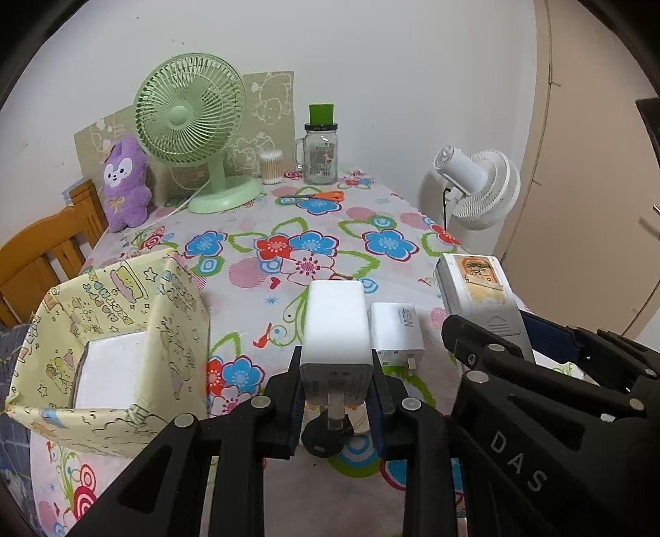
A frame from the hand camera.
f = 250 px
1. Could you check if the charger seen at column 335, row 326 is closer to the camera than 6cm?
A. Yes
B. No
B. No
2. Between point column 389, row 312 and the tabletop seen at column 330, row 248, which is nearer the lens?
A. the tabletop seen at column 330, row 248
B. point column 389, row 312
B. point column 389, row 312
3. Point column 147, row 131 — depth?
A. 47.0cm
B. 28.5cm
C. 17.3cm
B. 28.5cm
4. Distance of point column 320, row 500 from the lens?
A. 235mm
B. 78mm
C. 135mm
C. 135mm
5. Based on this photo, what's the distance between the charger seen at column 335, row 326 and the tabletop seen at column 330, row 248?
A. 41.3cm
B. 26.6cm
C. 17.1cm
B. 26.6cm
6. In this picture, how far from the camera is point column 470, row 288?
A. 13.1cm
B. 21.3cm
A. 13.1cm
